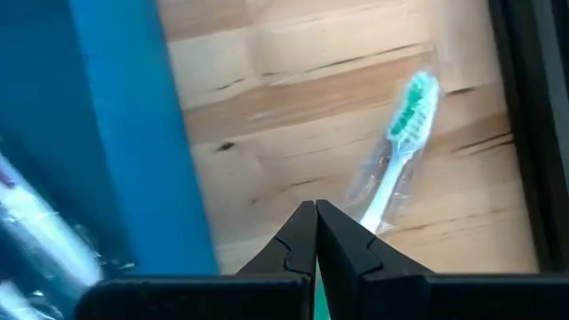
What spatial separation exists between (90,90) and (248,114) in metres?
0.06

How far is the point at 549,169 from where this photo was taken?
4.33 inches

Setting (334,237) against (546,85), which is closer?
(334,237)

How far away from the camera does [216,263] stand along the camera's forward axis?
0.401ft

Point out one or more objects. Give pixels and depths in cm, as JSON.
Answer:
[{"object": "green toothbrush", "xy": [399, 146], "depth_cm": 11.2}]

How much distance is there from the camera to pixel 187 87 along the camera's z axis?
12.1cm

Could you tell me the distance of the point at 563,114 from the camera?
10.4cm

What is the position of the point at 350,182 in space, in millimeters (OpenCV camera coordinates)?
(27, 9, 122)

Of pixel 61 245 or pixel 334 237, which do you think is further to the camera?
pixel 61 245

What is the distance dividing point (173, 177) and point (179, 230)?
0.02 m

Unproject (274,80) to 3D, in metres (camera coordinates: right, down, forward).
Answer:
(-0.004, -0.033, 0.121)

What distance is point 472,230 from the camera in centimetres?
12.2

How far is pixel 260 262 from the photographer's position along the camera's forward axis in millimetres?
62

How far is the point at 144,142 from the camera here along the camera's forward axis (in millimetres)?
108

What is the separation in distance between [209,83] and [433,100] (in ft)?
0.29

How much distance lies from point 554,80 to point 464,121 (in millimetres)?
31

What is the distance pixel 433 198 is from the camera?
122mm
